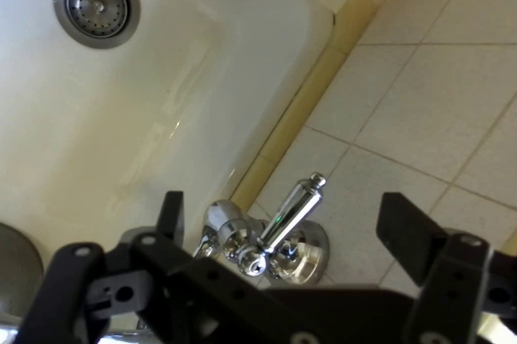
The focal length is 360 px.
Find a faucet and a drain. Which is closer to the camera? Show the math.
Faucet: at (260, 241), depth ≈ 24.9 cm
Drain: at (95, 10), depth ≈ 50.4 cm
Depths: 24.9 < 50.4
Closer: faucet
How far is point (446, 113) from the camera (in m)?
0.28
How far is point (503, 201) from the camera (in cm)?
22.0
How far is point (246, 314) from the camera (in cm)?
7.7
